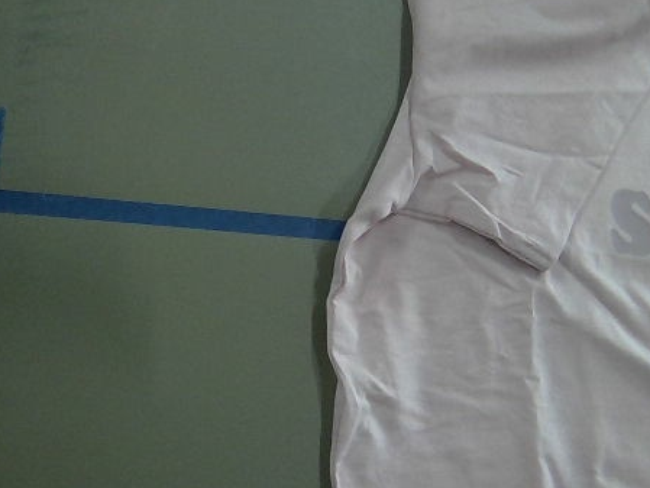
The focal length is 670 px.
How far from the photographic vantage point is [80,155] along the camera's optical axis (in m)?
0.291

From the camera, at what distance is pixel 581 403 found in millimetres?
320

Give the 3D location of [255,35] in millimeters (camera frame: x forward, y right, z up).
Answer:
(327, -34, 101)

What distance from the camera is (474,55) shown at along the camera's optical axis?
1.163 feet

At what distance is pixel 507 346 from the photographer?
0.318m

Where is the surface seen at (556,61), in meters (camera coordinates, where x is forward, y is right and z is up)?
(0.366, 0.121, 0.095)

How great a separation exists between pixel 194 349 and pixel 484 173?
0.163 m

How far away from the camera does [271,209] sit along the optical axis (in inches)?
12.12

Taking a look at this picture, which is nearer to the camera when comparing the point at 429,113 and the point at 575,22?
the point at 429,113

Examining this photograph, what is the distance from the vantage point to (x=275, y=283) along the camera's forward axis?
0.300 metres

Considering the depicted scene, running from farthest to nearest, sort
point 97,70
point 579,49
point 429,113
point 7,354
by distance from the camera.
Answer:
point 579,49, point 429,113, point 97,70, point 7,354

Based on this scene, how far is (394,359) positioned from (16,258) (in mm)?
169

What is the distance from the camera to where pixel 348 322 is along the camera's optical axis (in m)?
0.301

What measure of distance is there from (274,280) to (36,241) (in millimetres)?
103

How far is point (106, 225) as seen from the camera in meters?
0.286

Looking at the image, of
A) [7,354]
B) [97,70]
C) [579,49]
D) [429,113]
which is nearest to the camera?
[7,354]

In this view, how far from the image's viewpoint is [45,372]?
0.874 ft

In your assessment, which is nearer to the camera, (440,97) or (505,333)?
(505,333)

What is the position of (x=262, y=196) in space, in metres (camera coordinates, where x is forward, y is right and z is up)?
(0.308, -0.029, 0.022)

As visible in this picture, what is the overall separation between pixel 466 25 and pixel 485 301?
0.145m

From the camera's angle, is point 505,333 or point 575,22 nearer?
point 505,333

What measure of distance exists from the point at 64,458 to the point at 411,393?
150 mm

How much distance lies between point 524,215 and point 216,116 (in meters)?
0.155
